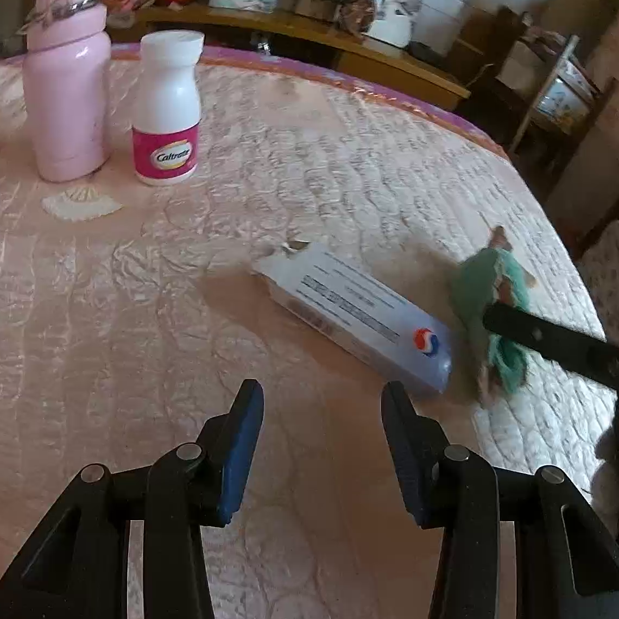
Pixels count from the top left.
**Question:** Within the frame, could more equal-width items be lined up side by side to the left of the pink quilted cover located at (54, 309) than to its right?
**Answer:** No.

**Question:** If this photo were printed and then turned round through a half circle, which side would the white pill bottle located at (166, 113) be on, left or right?
**Answer:** Right.

